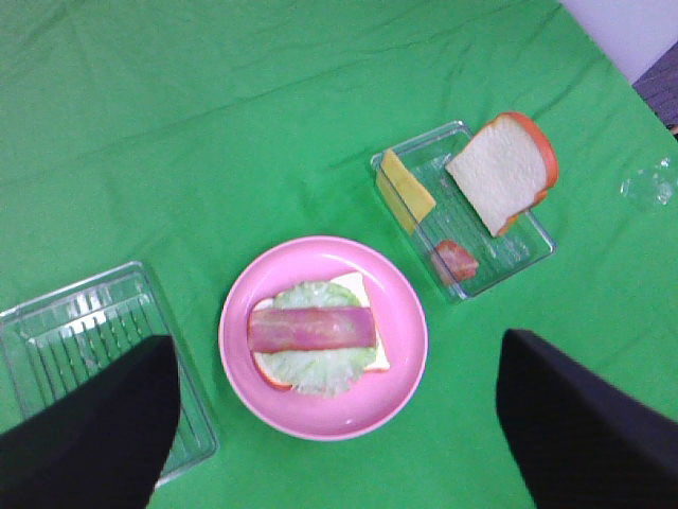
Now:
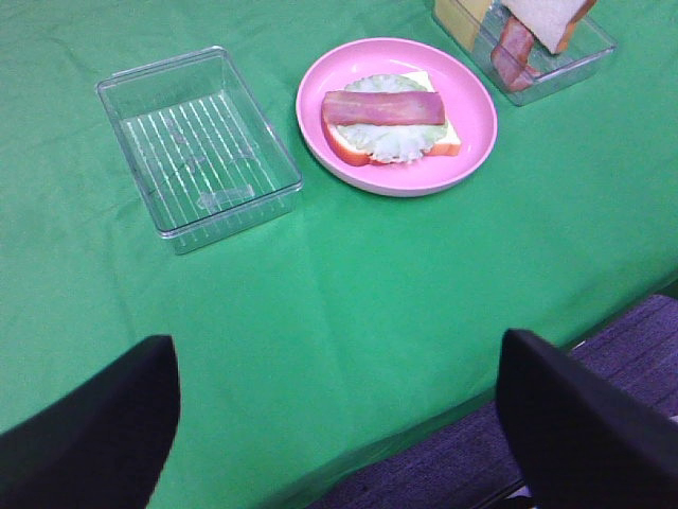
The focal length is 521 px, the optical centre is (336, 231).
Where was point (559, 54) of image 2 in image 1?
[499, 237]
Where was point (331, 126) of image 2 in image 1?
[255, 352]
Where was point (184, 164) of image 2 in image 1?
hidden
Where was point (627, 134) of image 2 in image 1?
[559, 338]
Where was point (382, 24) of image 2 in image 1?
[322, 197]
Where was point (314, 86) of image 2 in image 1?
[243, 294]
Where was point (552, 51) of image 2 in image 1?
[493, 234]
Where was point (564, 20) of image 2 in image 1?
[506, 212]
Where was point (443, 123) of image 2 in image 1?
[373, 344]
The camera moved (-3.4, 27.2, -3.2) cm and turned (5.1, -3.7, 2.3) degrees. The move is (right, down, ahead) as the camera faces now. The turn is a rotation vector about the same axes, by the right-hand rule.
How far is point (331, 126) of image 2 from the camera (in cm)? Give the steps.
Match in image 1: (255, 352)
Lens distortion: small
Corrected for the turn = (255, 352) rotated by (-5.1, 3.7, -2.3) degrees = (293, 403)
Parallax in y = 403 - 126 = 277 px
Pixels from centre = 403 - 231 = 172 px
Depth = (focal length * move down - pixels from centre * move ahead) / parallax = (521 * 27.2 - 172 * (-3.2)) / 277 = (14171.2 - (-550.4)) / 277 = 14721.6 / 277 = 53.1 cm
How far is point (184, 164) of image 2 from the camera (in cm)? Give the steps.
Match in image 1: hidden, so can't triangulate
Depth by eye: about 52.1 cm
